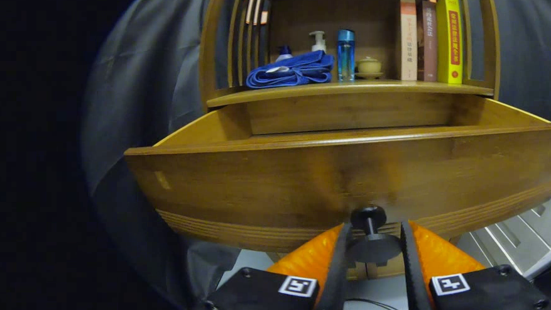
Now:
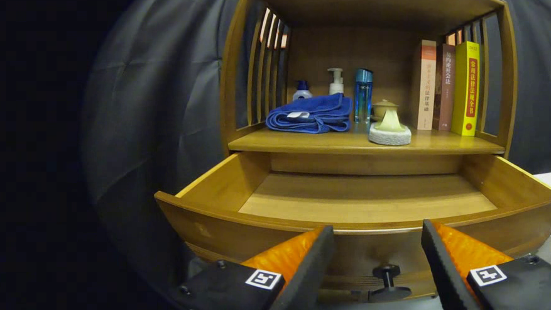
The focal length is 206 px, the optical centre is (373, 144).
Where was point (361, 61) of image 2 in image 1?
[343, 25]
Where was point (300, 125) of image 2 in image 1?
[279, 80]
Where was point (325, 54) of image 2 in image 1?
[307, 22]
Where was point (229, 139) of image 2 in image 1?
[207, 98]
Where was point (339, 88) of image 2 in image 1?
[321, 48]
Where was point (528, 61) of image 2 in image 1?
[516, 26]
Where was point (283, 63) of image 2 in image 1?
[264, 33]
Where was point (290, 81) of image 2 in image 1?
[272, 49]
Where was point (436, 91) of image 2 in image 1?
[419, 44]
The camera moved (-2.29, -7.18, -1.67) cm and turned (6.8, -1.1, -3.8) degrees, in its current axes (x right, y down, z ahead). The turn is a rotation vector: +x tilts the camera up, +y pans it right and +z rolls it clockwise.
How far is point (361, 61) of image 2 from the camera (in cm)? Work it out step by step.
In image 1: (343, 25)
Lens distortion: too large to triangulate
Depth ≈ 61.6 cm
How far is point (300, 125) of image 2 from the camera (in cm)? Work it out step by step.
In image 1: (279, 80)
Lens distortion: too large to triangulate
Depth ≈ 41.3 cm
